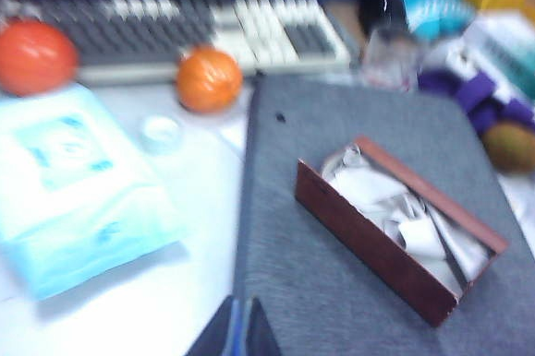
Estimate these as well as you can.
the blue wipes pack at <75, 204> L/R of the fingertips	Left.
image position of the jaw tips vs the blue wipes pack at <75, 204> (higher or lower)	Lower.
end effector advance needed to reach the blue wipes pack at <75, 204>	19.4cm.
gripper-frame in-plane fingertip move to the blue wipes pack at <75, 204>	Left 15.4cm, down 12.5cm.
